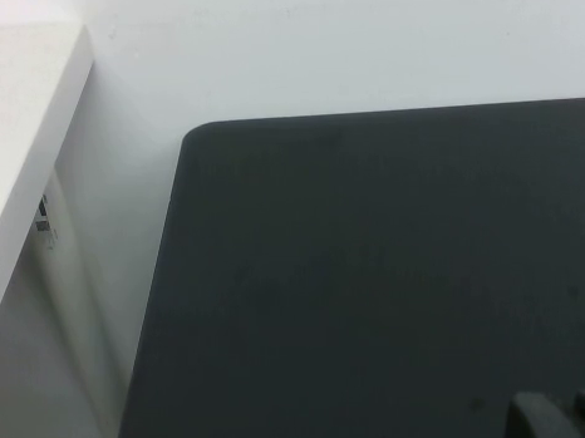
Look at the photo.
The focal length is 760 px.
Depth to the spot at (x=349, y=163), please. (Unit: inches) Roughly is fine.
25 inches
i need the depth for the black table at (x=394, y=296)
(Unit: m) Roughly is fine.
0.51 meters
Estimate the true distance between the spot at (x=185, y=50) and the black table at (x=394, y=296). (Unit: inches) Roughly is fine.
12 inches
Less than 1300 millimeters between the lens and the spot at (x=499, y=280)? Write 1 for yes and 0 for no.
1
